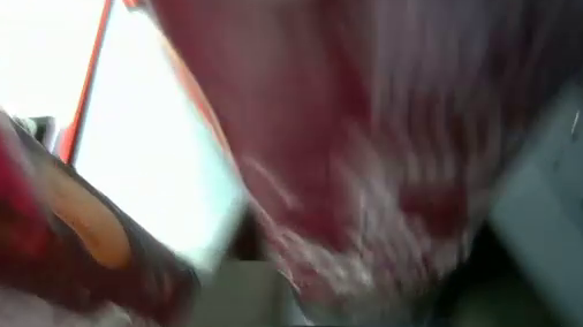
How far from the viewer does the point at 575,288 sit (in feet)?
0.535

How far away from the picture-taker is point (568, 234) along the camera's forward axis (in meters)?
0.174

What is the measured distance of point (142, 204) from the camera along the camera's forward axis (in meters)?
0.240

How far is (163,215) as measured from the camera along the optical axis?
0.757 feet

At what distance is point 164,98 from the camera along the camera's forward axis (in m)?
0.287

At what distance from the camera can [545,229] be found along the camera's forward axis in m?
0.180

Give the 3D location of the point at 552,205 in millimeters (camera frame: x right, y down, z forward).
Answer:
(135, 22, 183)

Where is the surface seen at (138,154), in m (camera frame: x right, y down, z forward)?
(-0.102, -0.006, 0.262)

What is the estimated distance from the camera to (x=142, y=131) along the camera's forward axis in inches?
10.71

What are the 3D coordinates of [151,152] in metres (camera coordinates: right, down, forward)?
(-0.093, -0.007, 0.260)

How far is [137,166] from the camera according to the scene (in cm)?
25.6

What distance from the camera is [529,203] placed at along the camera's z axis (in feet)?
0.621
